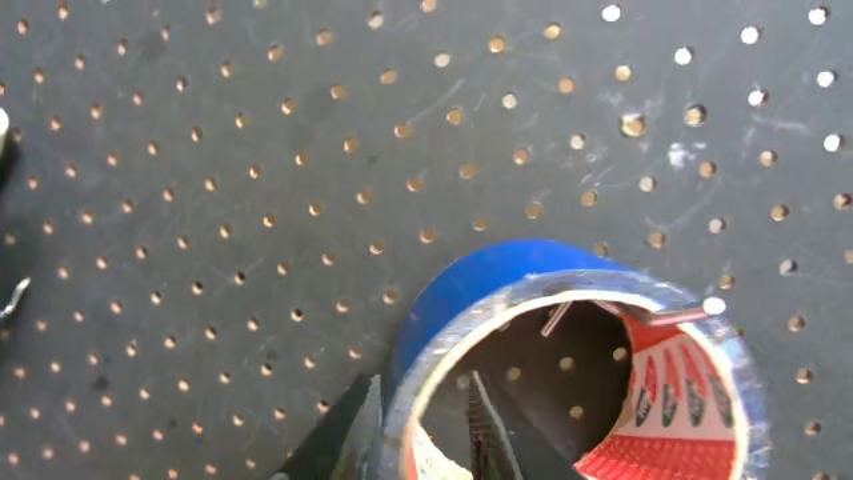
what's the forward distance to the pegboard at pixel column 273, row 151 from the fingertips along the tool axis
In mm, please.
83

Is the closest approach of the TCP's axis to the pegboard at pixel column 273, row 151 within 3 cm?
No

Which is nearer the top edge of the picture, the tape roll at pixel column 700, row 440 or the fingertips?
The fingertips

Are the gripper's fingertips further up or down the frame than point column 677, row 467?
Up

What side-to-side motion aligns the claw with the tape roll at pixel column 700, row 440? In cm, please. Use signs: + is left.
-6.9

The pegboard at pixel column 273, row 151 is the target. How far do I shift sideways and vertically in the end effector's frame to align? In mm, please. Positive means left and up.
(57, 28)

